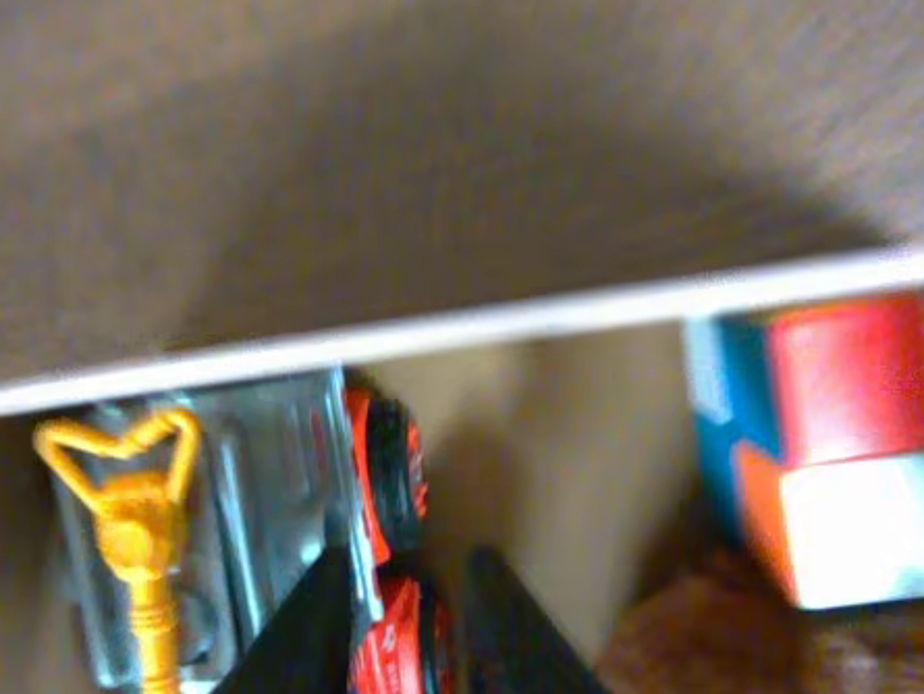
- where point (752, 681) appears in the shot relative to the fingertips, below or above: Below.
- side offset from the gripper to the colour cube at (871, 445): Right: 7.4 centimeters.
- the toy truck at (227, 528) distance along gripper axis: 1.1 centimeters.
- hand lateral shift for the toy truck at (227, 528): Left: 2.9 centimeters.
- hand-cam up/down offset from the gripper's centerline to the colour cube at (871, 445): Up: 1.0 centimeters.
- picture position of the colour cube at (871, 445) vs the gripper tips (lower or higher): Higher.
